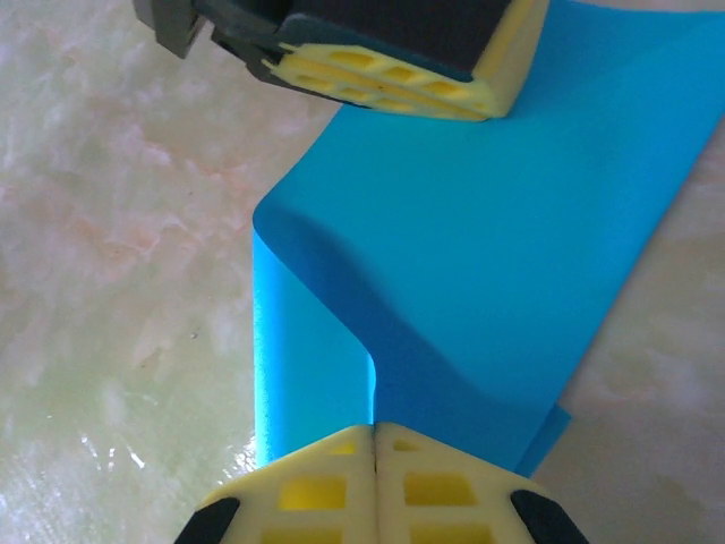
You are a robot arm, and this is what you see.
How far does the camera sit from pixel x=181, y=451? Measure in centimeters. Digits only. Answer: 13.8
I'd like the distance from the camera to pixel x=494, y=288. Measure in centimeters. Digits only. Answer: 11.2
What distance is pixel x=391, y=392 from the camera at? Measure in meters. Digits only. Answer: 0.113
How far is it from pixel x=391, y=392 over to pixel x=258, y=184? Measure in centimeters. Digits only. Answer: 8.6
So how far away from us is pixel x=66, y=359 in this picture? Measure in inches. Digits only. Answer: 6.6
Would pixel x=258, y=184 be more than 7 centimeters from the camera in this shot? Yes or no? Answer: yes
